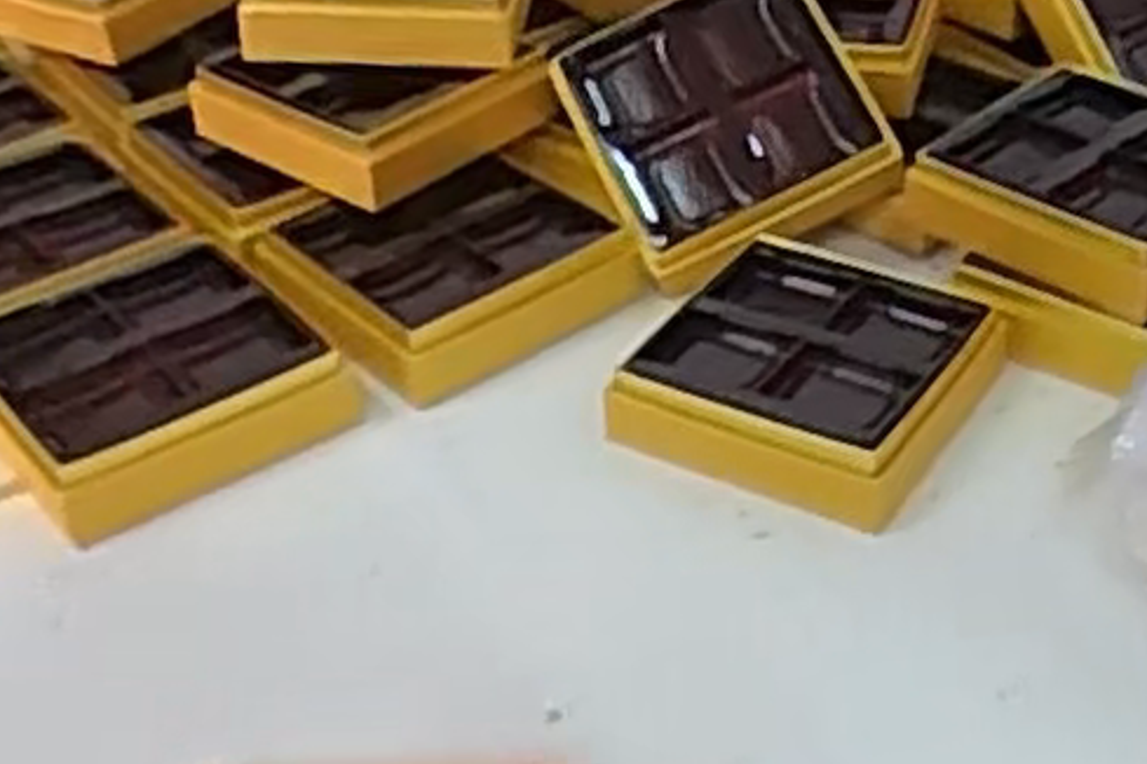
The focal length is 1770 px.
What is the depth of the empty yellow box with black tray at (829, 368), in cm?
57.9
